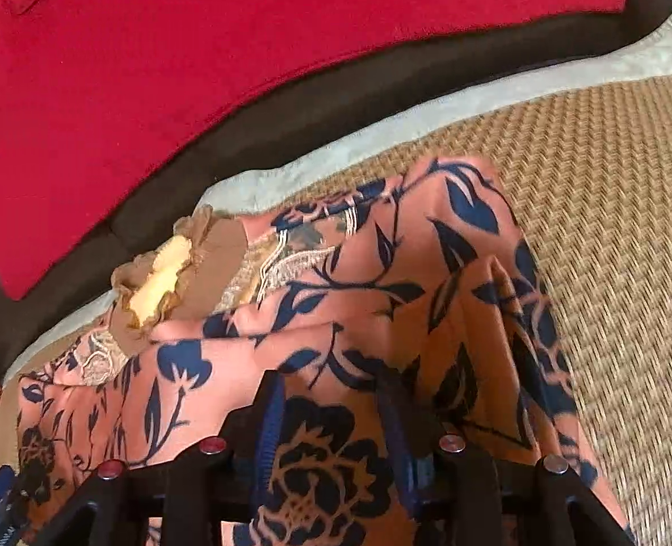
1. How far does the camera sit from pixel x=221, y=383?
Approximately 5.2 in.
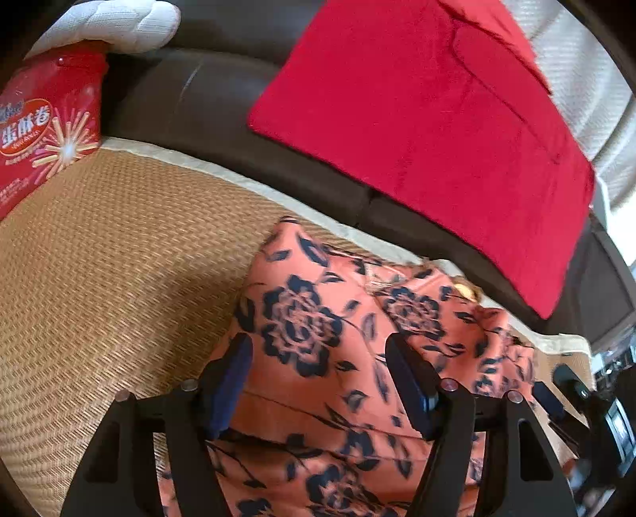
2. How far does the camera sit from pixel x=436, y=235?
Approximately 14.7 in.
